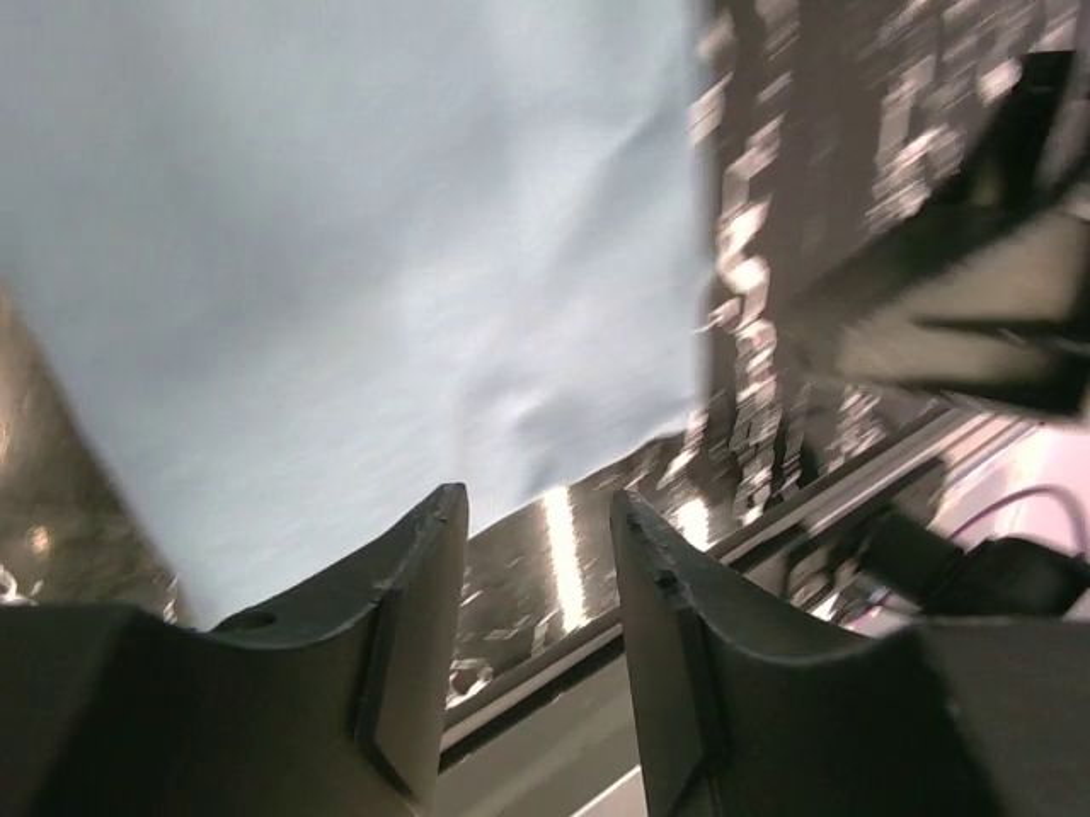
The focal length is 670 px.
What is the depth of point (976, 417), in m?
0.568
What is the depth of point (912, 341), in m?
0.204
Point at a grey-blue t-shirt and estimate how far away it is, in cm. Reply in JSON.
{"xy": [377, 256], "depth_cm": 22.7}
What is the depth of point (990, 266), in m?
0.189
